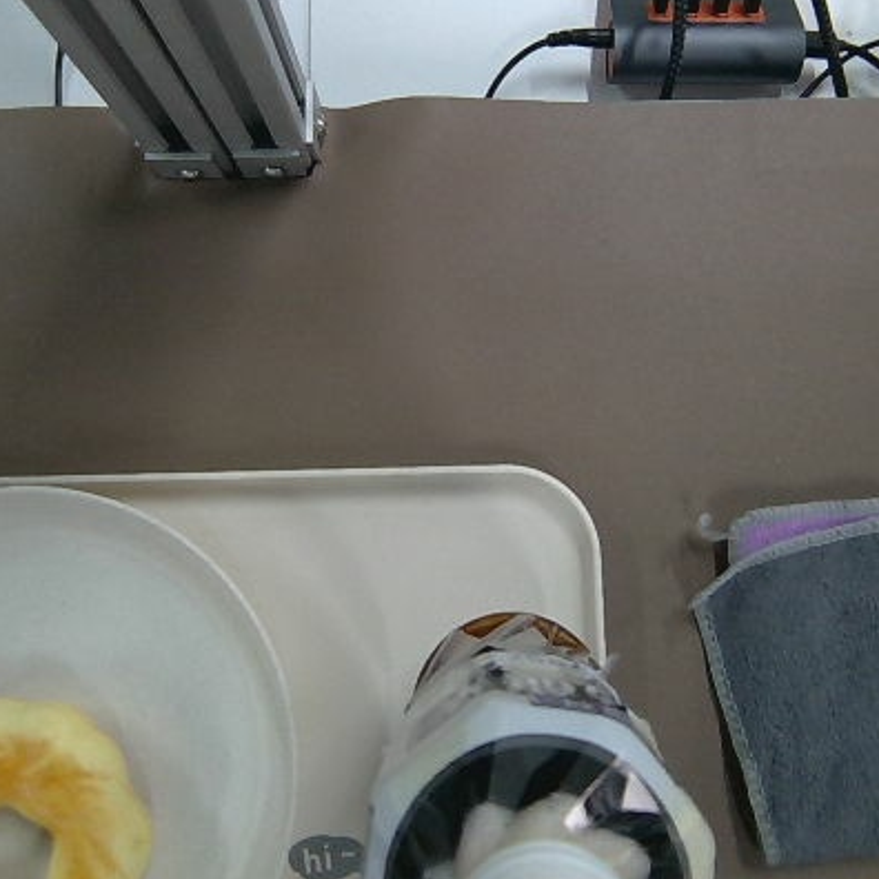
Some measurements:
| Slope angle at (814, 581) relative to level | 5° |
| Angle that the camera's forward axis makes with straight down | 6° |
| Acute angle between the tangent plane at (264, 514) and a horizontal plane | 0° |
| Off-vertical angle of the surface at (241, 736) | 79° |
